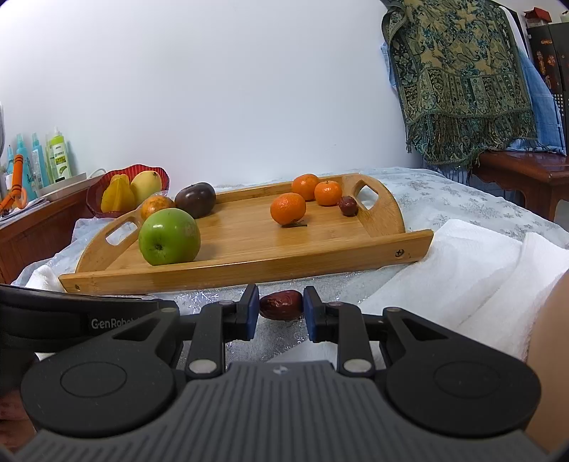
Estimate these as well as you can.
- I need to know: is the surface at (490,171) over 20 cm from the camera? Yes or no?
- Yes
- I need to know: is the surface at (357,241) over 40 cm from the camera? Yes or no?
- No
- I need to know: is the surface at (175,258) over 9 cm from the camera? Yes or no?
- Yes
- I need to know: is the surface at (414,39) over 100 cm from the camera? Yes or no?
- No
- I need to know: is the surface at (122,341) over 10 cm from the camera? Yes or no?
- No
